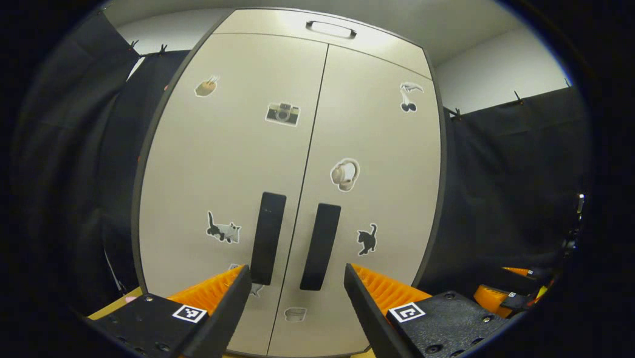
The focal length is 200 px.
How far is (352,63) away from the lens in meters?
0.302

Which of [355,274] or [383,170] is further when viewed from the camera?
[383,170]

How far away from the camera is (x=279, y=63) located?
27.1cm

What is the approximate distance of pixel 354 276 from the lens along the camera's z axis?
12.4 centimetres

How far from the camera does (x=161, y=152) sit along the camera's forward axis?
217 mm

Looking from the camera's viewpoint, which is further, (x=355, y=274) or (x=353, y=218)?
(x=353, y=218)

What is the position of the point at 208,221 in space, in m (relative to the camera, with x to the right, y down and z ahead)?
(-0.146, 0.068, 0.228)

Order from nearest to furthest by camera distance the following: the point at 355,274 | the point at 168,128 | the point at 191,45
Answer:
the point at 355,274 < the point at 168,128 < the point at 191,45

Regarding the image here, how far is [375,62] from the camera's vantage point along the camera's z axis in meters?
0.316

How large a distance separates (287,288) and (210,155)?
0.796 feet

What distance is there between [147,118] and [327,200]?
84.5 cm

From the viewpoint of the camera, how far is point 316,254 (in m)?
0.240

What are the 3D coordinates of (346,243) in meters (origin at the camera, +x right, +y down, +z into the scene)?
(0.043, 0.105, 0.264)

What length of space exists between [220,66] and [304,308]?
0.474 metres

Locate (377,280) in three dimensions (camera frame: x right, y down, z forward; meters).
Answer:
(0.043, 0.080, 0.114)

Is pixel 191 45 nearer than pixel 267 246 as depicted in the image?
No

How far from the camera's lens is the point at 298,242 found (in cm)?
24.9

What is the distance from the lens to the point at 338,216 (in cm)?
25.0

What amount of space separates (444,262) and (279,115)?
934 millimetres

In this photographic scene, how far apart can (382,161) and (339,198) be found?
9.6 centimetres

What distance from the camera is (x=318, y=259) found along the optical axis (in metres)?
0.240

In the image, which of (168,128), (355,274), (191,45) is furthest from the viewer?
(191,45)

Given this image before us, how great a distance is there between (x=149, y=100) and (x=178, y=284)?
34.08 inches
